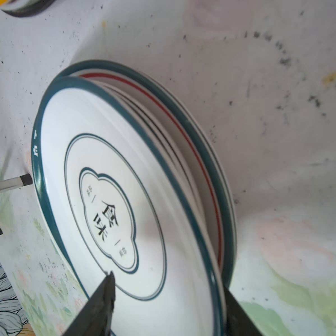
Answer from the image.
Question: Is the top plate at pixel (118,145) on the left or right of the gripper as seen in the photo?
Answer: left

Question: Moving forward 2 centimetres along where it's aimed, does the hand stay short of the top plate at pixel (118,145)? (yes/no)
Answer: Yes.

